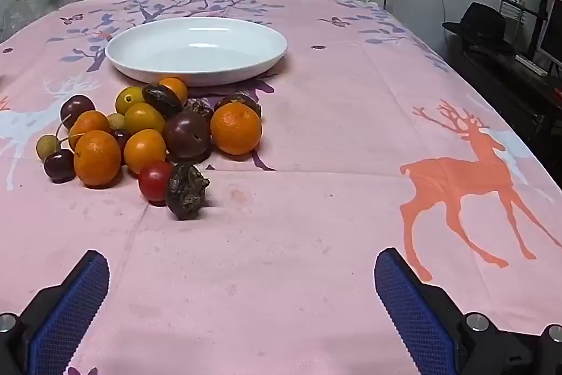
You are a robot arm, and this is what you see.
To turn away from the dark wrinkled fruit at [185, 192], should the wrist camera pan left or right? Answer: right
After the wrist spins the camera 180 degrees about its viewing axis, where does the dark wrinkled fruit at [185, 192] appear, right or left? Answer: right
